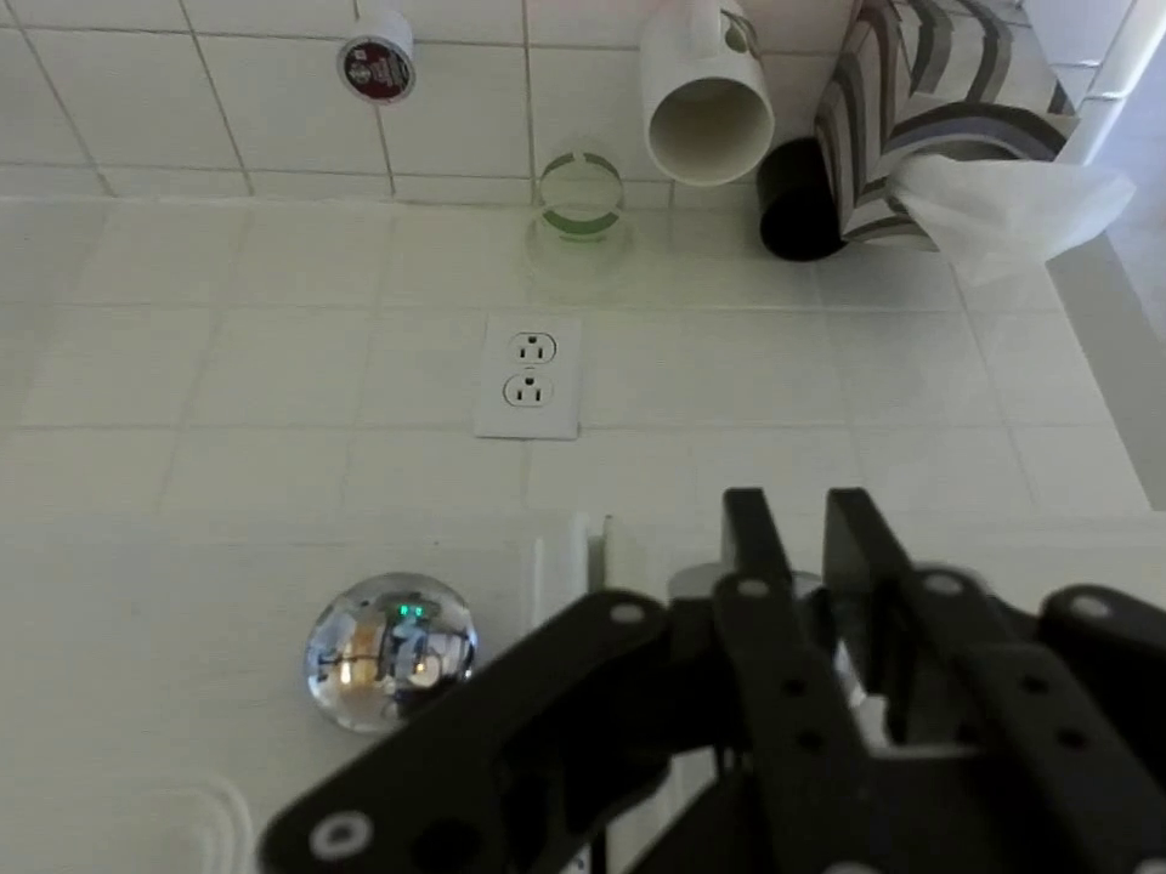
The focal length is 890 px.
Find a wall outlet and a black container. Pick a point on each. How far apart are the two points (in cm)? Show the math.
Wall outlet: at (531, 356), depth ≈ 63.2 cm
Black container: at (801, 222), depth ≈ 67.1 cm
Offset in the image plane ≈ 22.4 cm
Depth offset = 67.1 - 63.2 = 3.9 cm
Distance = √(offset in the image plane² + depth offset²) = √(22.4² + 3.9²) = 22.7 cm
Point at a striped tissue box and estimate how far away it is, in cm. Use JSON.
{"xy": [946, 89], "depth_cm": 51.4}
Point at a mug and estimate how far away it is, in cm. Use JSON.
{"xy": [709, 119], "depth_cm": 59.2}
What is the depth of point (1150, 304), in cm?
221.3
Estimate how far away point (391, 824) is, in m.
0.084
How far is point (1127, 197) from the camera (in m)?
0.545
